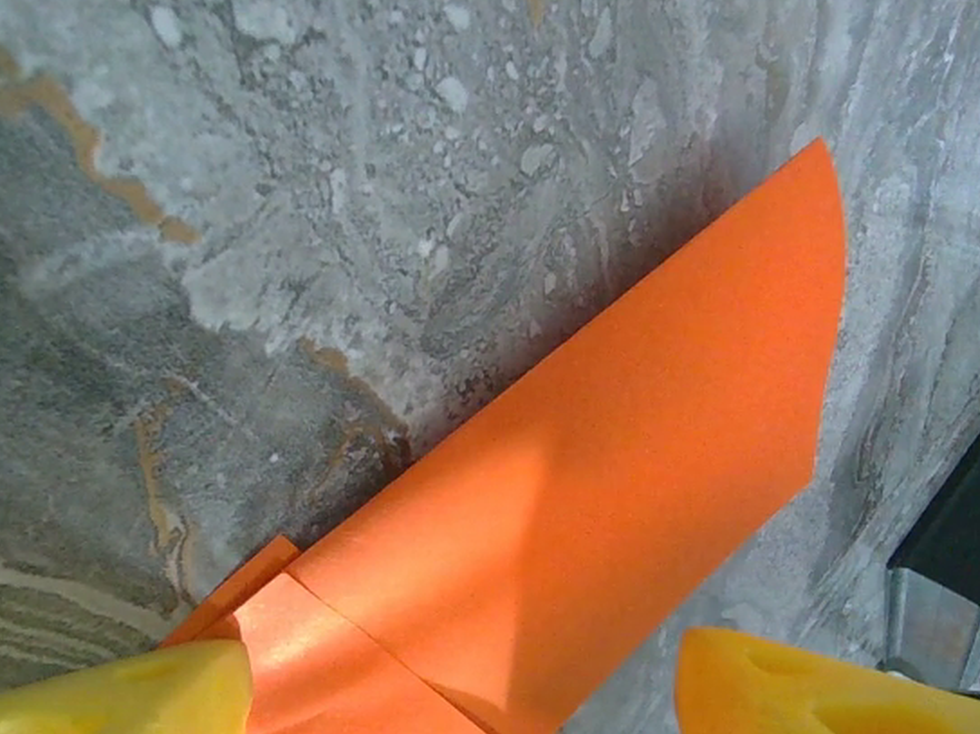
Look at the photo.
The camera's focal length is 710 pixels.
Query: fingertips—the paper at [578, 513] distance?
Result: About 3.9 centimetres.
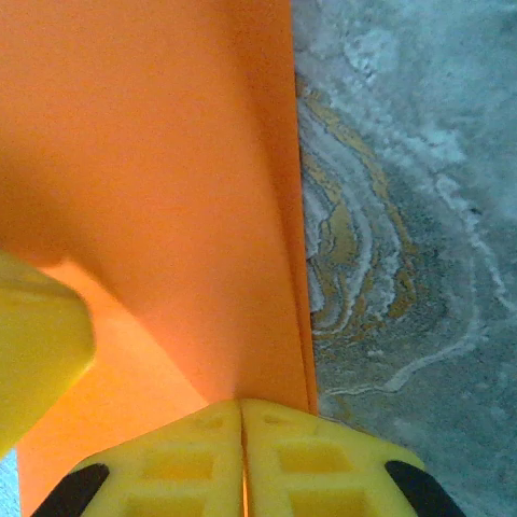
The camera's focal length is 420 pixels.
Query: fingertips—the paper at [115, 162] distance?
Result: About 6.2 centimetres.
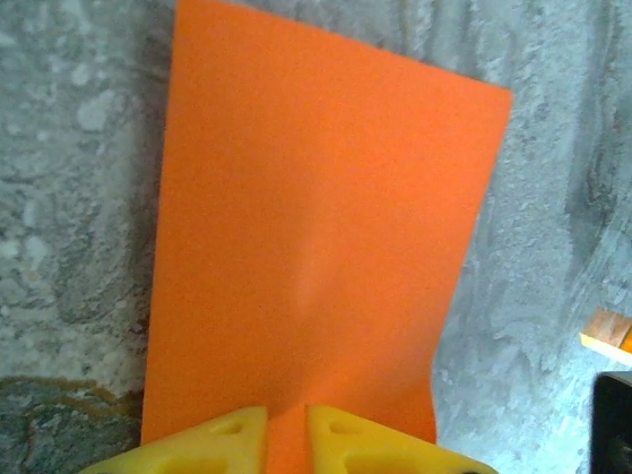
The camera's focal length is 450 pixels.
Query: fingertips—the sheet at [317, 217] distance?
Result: About 4.5 centimetres.
